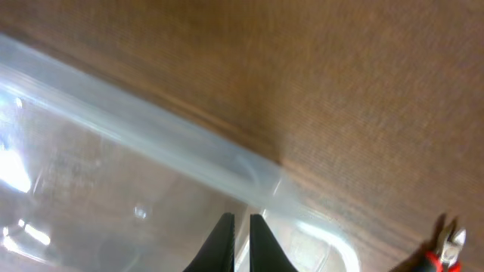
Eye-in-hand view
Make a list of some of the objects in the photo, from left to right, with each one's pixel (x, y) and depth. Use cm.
clear plastic container: [95, 176], 18.7 cm
red handled pliers: [451, 242], 19.0 cm

